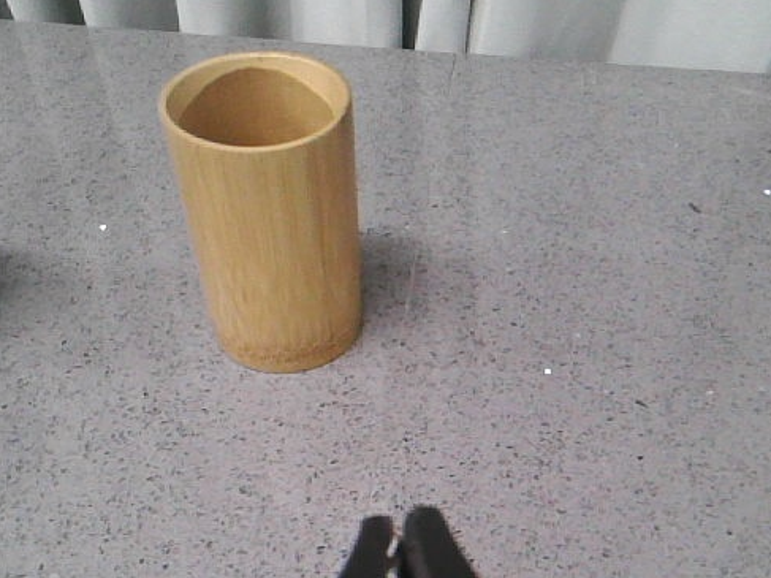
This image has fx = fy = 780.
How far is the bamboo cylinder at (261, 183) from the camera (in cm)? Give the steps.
Real span ≈ 14.8 cm
Edge pixels: (251, 52), (276, 371)
Span in the image = √((276 - 251)² + (371 - 52)²) = 320 px
Distance = focal length × real span / span in the image = 780 × 14.8 / 320 = 36.1 cm
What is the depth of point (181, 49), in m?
0.632
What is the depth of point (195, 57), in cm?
62.3
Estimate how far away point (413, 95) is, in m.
0.586
